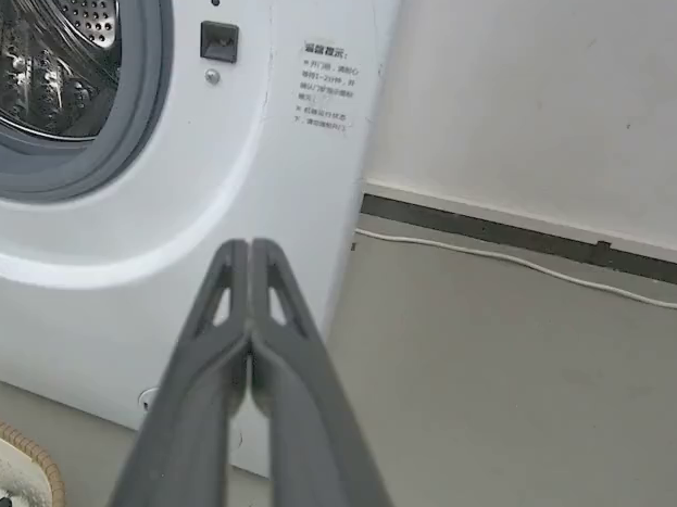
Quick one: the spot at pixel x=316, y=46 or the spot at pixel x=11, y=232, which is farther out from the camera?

the spot at pixel x=11, y=232

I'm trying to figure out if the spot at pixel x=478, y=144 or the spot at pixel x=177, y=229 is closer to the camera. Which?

the spot at pixel x=177, y=229

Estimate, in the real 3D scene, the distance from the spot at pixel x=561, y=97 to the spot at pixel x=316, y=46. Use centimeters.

approximately 67.6 centimetres

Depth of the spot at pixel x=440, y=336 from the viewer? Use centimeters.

approximately 82.6 centimetres

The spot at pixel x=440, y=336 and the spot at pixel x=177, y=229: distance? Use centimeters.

approximately 52.0 centimetres

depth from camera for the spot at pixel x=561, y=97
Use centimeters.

approximately 86.6 centimetres

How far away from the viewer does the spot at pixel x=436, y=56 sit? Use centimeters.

approximately 86.2 centimetres

